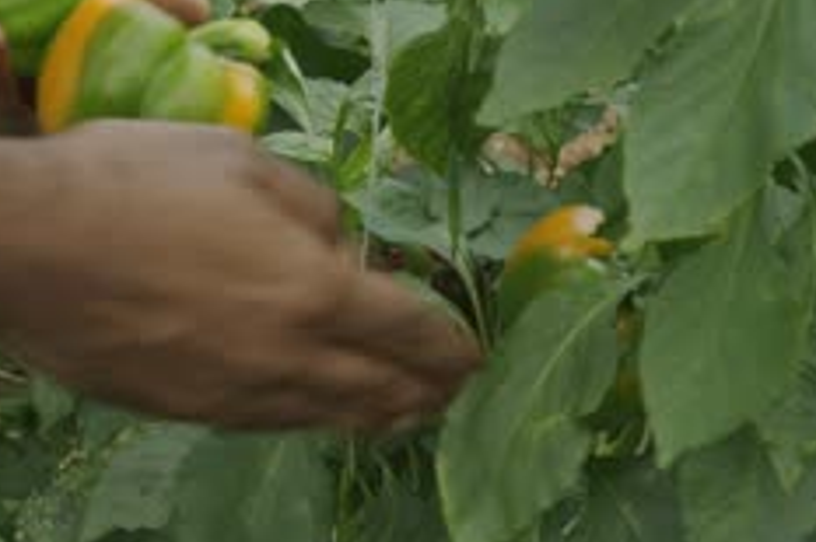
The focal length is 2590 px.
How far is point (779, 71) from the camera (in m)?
0.788
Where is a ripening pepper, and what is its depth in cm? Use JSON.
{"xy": [148, 68], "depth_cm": 105.2}
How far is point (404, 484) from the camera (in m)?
1.160
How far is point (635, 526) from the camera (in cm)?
101.3
